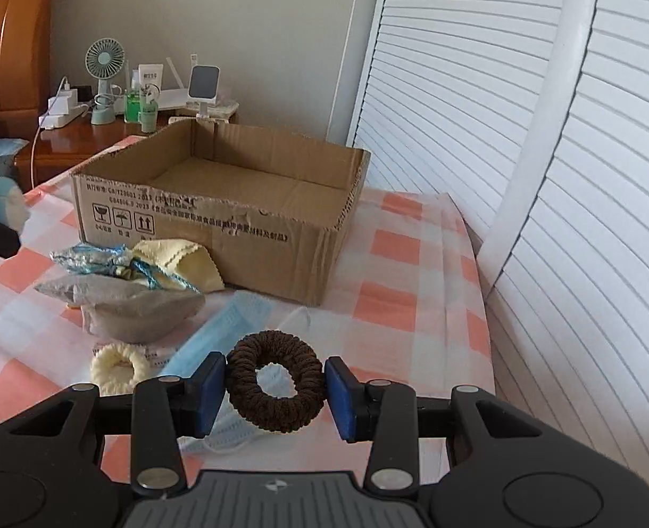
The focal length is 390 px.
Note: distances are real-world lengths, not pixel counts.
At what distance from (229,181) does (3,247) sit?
34.6 cm

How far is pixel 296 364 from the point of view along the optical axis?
144 millimetres

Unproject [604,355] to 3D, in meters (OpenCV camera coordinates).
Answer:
(0.258, 0.080, 0.289)

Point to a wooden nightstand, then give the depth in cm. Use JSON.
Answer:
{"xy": [77, 146], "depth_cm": 67.5}

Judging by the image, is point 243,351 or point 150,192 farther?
point 150,192

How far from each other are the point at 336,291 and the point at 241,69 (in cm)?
87.9

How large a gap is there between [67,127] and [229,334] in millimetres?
851

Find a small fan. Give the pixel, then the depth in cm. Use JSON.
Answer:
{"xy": [105, 82], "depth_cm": 76.2}

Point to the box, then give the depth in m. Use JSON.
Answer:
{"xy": [226, 205], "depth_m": 0.295}

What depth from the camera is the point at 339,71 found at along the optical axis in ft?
3.45

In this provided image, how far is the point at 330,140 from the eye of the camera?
116.8 centimetres

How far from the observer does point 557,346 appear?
350 millimetres

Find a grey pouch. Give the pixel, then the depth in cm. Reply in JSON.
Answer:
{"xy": [141, 306], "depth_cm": 24.1}

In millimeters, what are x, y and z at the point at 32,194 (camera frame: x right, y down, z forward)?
(-370, -92, 402)

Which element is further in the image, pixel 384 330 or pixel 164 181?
pixel 164 181

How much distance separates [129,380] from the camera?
9.27 inches

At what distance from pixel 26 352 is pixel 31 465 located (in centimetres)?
25.5

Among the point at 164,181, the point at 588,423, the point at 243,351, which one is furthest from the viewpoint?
the point at 164,181

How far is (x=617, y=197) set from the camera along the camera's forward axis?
0.28 meters

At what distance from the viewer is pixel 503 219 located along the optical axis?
447 mm

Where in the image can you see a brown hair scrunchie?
(275, 389)

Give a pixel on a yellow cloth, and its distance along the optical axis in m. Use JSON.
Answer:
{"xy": [178, 264], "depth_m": 0.303}

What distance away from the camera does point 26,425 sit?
6.0cm
